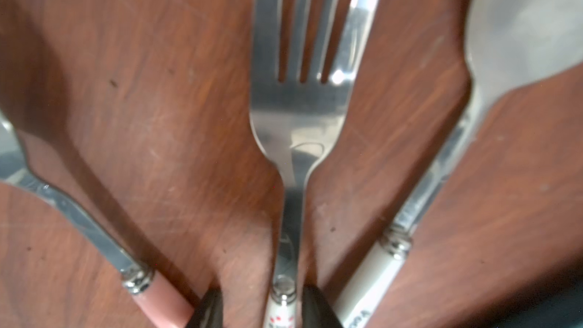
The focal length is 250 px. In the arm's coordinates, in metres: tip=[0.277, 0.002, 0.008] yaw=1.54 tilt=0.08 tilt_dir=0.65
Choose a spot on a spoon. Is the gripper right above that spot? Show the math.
Spoon: pixel (512, 25)
Spot straight below the gripper: (267, 290)
Error right in the picture ≈ 0.049 m
Error up in the picture ≈ 0.087 m
Picture right, in the arm's axes = (cos(yaw), sin(yaw)) = (cos(1.54), sin(1.54)) = (0.031, 1.000)
Picture up, in the arm's axes = (-sin(yaw), cos(yaw)) = (-1.000, 0.031)
Move = error right × picture right + error up × picture up = 0.049 × (0.031, 1.000) + 0.087 × (-1.000, 0.031) = (-0.085, 0.052) m
New position = tip + move = (0.277, 0.002) + (-0.085, 0.052) = (0.192, 0.054) m
Distance to move = √((-0.085)² + 0.052²) = 0.100 m
Lined up (within 0.02 m)? 0.100 ≥ 0.02, so no
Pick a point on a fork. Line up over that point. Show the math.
Fork: pixel (299, 112)
Spot straight below the gripper: (267, 290)
Error right in the picture ≈ 0.008 m
Error up in the picture ≈ 0.069 m
Picture right, in the arm's axes = (cos(yaw), sin(yaw)) = (cos(1.54), sin(1.54)) = (0.031, 1.000)
Picture up, in the arm's axes = (-sin(yaw), cos(yaw)) = (-1.000, 0.031)
Move = error right × picture right + error up × picture up = 0.008 × (0.031, 1.000) + 0.069 × (-1.000, 0.031) = (-0.069, 0.010) m
New position = tip + move = (0.277, 0.002) + (-0.069, 0.010) = (0.208, 0.012) m
Distance to move = √((-0.069)² + 0.010²) = 0.070 m
Lined up before the move (within 0.02 m)? 0.070 ≥ 0.02, so no
